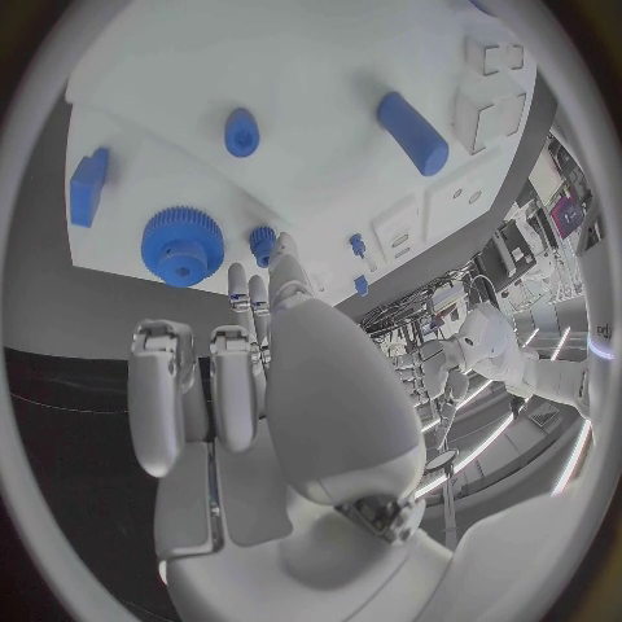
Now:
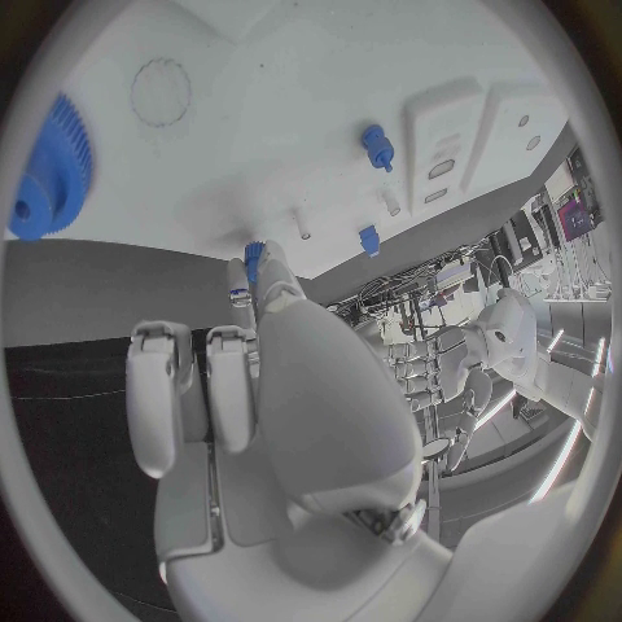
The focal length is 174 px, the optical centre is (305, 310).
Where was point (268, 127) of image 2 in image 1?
[305, 245]
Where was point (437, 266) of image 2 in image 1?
[429, 291]
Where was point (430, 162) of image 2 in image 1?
[391, 241]
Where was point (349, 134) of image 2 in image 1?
[342, 240]
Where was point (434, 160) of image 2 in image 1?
[393, 239]
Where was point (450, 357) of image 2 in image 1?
[431, 363]
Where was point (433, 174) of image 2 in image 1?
[395, 244]
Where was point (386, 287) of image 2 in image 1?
[385, 314]
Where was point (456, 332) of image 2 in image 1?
[435, 343]
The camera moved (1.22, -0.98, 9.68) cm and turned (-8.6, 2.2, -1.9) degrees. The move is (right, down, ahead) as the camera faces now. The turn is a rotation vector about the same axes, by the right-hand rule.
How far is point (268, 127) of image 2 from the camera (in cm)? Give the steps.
Same point in image 1: (305, 245)
Lens distortion: too large to triangulate
Depth by eye ≈ 6.1 cm
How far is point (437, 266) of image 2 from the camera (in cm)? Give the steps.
Same point in image 1: (429, 291)
Lens distortion: too large to triangulate
Depth by eye ≈ 51.1 cm
